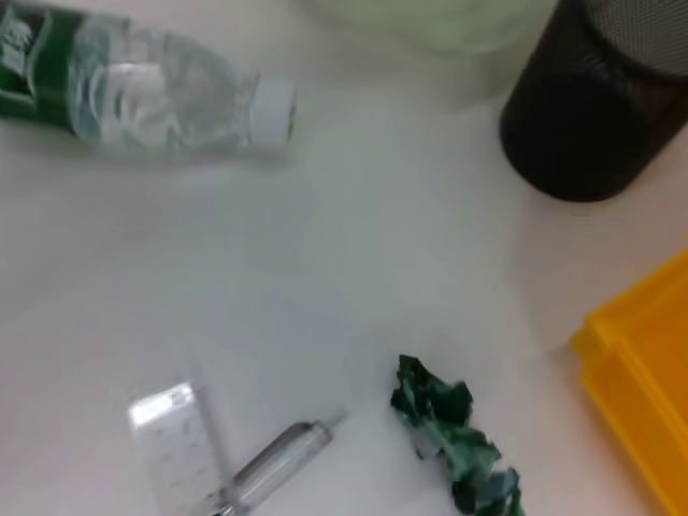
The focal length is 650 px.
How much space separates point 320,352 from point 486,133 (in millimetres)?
152

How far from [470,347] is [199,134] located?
0.547 ft

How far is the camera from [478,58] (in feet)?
1.229

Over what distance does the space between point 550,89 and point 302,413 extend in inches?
7.20

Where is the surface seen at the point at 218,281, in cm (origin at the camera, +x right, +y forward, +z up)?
(-6.2, 30.4, -1.0)

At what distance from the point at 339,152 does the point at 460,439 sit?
15.7 centimetres

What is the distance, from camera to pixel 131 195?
31.7 centimetres

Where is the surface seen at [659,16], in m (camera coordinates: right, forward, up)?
(0.124, 0.265, 0.098)

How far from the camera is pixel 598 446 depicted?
293 mm

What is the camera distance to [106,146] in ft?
1.044

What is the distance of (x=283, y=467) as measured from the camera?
26.6 centimetres

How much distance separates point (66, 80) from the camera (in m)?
0.289

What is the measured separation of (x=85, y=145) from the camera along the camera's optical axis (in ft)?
1.069

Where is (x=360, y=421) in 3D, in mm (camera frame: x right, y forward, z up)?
(4, 285, -71)

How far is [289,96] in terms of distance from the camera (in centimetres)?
30.7

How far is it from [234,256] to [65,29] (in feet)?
0.406

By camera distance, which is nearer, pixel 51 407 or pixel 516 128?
pixel 51 407

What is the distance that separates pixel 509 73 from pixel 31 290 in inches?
10.74

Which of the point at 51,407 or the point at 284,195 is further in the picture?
the point at 284,195

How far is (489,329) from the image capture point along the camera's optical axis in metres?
0.309
